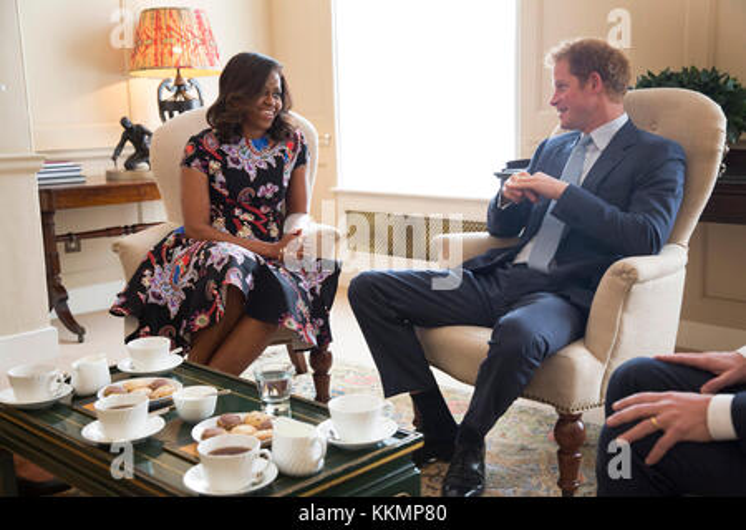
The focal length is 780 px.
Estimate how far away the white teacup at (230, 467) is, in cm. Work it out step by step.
Edges: (197, 450), (263, 450)
Real size ≈ 10.4 cm
Apparent size = 263 − 197 = 66 px
Depth = focal length × real size / apparent size = 780 × 10.4 / 66 = 122.9 cm
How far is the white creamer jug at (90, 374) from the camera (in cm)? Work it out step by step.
Edges: (90, 354), (90, 395)
Real size ≈ 8.8 cm
Apparent size = 395 − 354 = 41 px
Depth = focal length × real size / apparent size = 780 × 8.8 / 41 = 167.4 cm
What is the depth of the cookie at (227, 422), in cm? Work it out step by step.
Edges: (216, 422), (241, 422)
Real size ≈ 4.7 cm
Apparent size = 241 − 216 = 25 px
Depth = focal length × real size / apparent size = 780 × 4.7 / 25 = 146.6 cm
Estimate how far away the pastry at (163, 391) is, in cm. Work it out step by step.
Edges: (151, 393), (176, 389)
Real size ≈ 5.3 cm
Apparent size = √((176 − 151)² + (393 − 389)²) = 25 px
Depth = focal length × real size / apparent size = 780 × 5.3 / 25 = 165.4 cm
